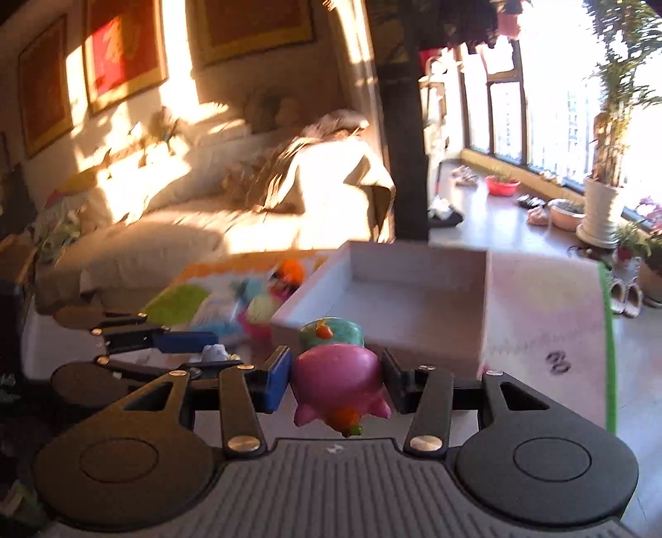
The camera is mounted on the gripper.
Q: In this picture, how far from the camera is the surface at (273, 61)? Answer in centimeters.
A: Close to 139.8 cm.
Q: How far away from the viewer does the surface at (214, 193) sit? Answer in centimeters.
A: It's roughly 152.3 cm from the lens.
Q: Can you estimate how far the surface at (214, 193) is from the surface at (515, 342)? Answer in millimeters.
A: approx 1586 mm
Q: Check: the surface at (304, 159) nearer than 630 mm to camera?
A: no
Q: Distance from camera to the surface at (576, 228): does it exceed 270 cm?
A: no
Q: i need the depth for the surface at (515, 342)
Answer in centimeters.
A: About 29.7 cm from the camera.
